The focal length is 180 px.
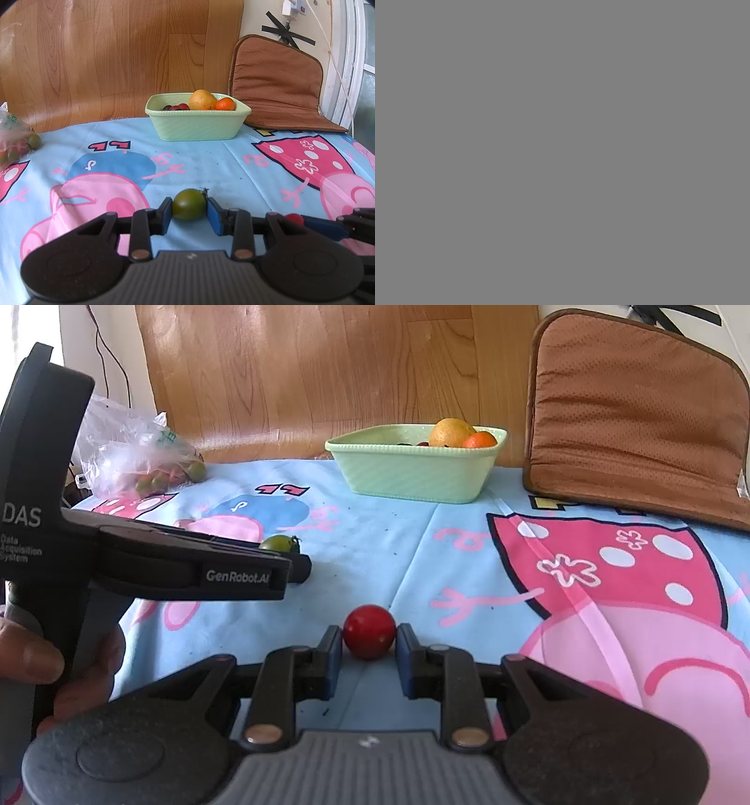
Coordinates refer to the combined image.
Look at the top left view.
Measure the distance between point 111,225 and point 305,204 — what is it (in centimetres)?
19.1

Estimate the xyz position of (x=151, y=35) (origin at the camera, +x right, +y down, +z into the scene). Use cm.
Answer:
(-9.0, -28.1, 30.9)

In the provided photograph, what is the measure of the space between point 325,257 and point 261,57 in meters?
0.474

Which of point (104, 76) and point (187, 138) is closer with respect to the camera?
point (187, 138)

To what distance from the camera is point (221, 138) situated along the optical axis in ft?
0.922

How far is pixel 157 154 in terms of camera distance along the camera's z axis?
242mm

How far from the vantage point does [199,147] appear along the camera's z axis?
10.28 inches

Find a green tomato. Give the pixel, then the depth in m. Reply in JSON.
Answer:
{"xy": [189, 204], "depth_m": 0.135}

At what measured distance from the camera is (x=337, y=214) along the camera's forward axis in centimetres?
14.5

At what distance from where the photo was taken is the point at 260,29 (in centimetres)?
34.5

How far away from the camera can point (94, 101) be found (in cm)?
37.6

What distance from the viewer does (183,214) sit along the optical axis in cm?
13.6

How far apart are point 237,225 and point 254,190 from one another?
114 mm

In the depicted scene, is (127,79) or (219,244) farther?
(127,79)

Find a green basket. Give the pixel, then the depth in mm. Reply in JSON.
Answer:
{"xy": [195, 127], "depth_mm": 256}

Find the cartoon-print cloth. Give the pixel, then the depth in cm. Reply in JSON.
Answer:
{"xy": [234, 164], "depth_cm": 22.5}

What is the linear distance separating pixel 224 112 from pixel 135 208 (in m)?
0.173

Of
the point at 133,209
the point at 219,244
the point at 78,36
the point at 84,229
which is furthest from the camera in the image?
the point at 78,36

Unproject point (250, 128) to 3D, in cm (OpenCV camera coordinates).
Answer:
(11.7, -6.4, 32.9)

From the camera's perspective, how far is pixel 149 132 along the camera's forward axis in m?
0.304
